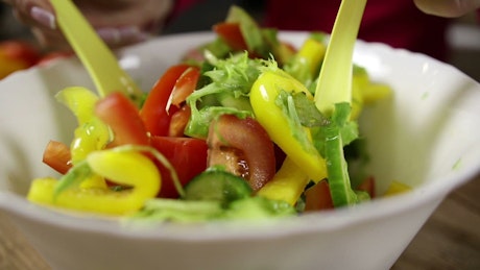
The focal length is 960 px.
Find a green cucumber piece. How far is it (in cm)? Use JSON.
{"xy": [217, 187], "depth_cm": 46.6}
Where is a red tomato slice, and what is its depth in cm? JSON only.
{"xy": [243, 148], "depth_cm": 50.3}
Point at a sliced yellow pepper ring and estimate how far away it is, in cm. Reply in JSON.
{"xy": [105, 197], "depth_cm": 45.7}
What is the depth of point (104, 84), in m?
0.616
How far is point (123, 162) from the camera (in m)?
0.456
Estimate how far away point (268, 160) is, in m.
0.507
